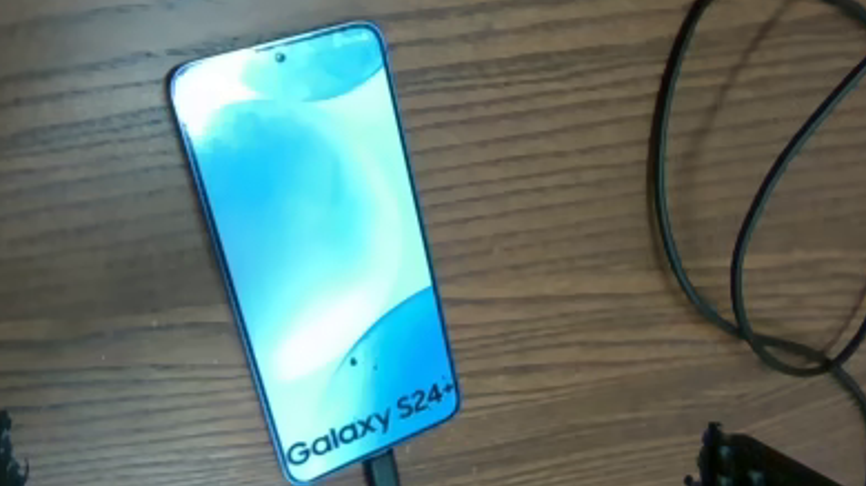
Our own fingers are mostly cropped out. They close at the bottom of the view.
gripper axis vs the phone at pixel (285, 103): inside 4 centimeters?
a) No
b) Yes
b
